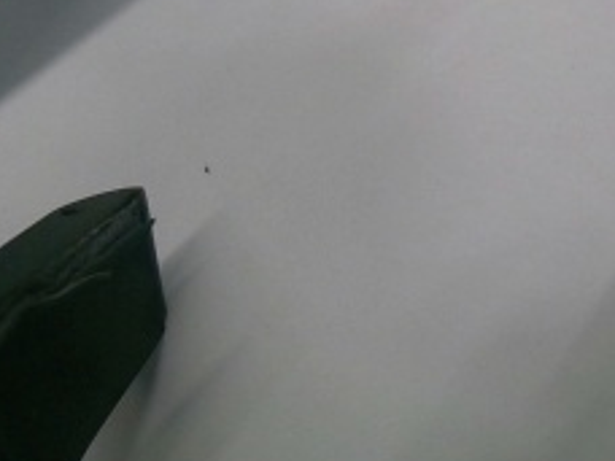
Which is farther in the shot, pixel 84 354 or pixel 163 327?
pixel 163 327

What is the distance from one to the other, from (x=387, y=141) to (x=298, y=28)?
32 millimetres

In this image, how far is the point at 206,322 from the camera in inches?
3.93

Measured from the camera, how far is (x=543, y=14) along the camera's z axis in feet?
0.37

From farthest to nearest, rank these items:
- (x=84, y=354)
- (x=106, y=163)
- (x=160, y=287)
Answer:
(x=106, y=163) → (x=160, y=287) → (x=84, y=354)

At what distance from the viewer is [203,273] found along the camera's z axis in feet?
0.34

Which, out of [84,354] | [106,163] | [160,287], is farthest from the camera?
[106,163]

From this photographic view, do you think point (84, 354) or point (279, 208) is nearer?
point (84, 354)

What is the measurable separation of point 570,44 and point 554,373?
0.07m

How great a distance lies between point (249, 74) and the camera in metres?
0.12

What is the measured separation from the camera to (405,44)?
11.5 cm

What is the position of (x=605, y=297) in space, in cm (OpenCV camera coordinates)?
(5.0, 1.1, 9.1)

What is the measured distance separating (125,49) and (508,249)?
85 mm

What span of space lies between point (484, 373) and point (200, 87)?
7.5 centimetres

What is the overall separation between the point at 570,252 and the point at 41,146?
0.320ft

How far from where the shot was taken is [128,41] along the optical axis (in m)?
0.12

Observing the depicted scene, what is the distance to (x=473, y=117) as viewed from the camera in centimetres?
10.7

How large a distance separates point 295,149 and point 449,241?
0.03m

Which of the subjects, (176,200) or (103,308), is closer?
(103,308)

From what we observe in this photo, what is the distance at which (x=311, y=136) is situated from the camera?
4.34 inches

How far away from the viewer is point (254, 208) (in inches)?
4.19

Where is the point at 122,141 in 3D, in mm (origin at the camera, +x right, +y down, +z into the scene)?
(-33, -17, 115)

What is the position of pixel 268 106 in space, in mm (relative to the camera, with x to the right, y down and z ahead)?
(-7, -24, 114)
